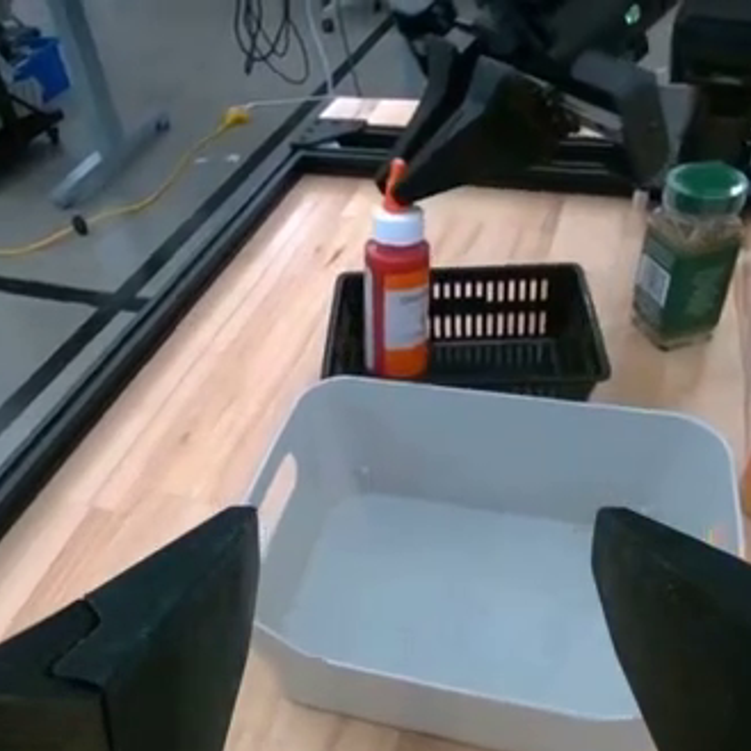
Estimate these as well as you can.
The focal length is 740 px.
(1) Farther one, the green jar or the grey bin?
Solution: green jar
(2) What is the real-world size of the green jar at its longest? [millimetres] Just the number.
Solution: 113
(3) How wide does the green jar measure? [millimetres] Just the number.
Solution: 53
